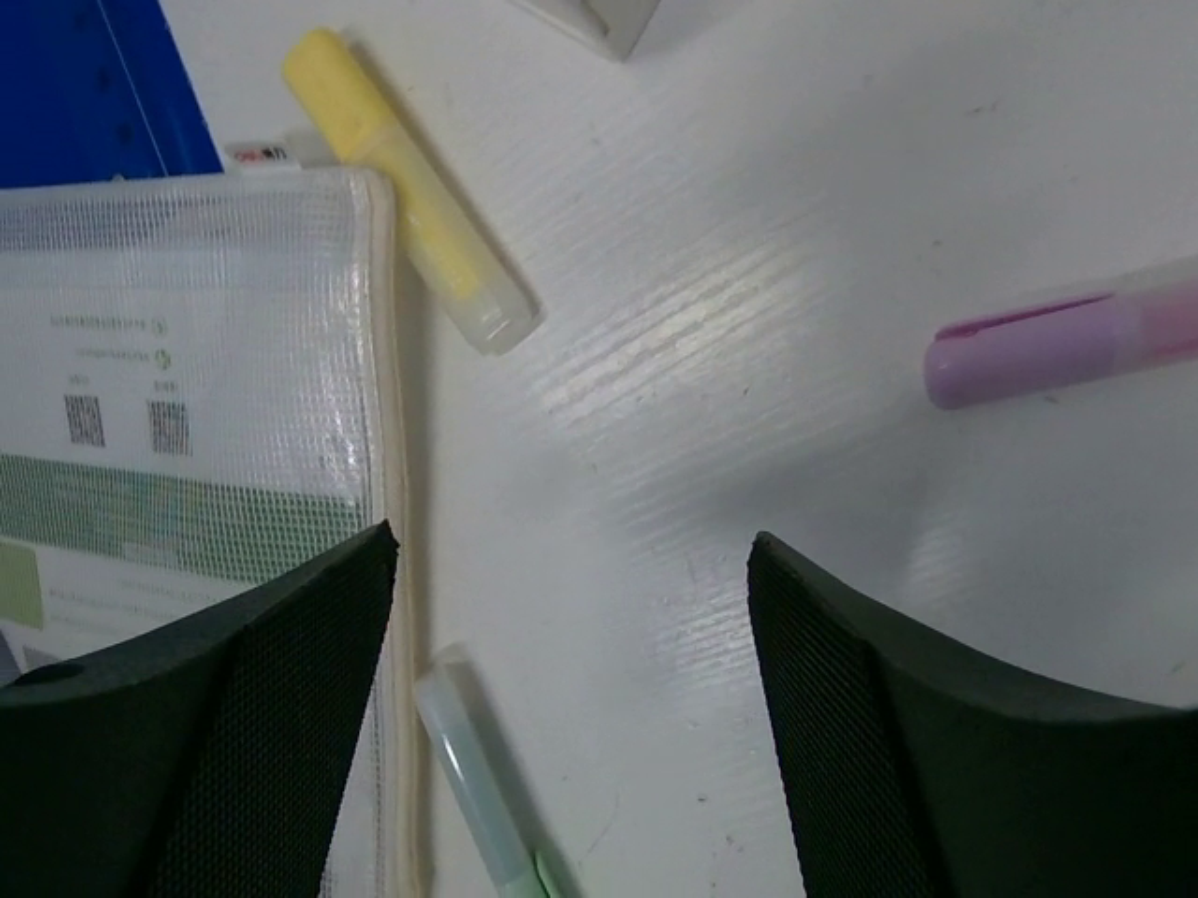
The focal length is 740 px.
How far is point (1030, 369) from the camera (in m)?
0.18
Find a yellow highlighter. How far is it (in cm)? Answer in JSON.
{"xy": [409, 193], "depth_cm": 22.7}
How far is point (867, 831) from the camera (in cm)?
8.2
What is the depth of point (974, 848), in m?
0.06
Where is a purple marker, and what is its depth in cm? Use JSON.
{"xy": [1067, 345], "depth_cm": 17.5}
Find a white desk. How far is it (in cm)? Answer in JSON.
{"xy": [749, 225], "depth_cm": 21.0}
